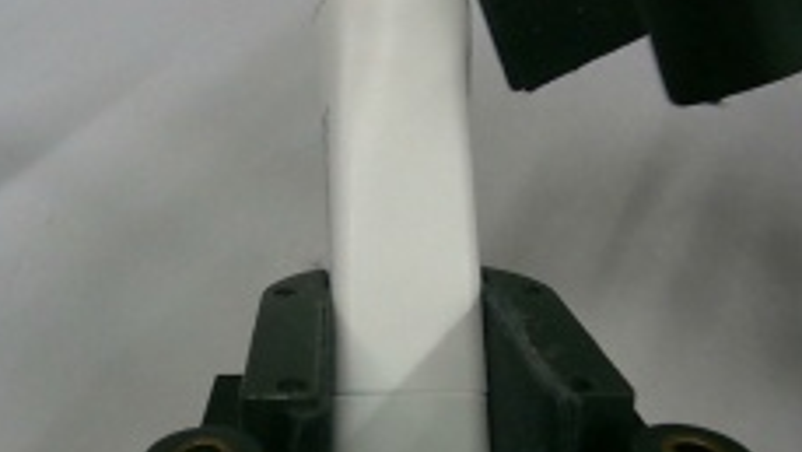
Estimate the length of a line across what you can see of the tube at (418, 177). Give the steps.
Physical size ≈ 1.6 cm
Edge pixels: (331, 180), (471, 176)
Size in pixels = √((471 - 331)² + (180 - 176)²) = 140 px
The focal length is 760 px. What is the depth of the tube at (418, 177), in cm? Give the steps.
Depth = focal length · physical size / size in pixels = 760 · 1.6 / 140 = 8.7 cm
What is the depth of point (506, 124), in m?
0.240
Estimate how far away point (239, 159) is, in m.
0.215
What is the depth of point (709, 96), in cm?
9.2
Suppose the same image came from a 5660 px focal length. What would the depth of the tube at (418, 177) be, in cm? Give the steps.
Depth = focal length · physical size / size in pixels = 5660 · 1.6 / 140 = 64.7 cm
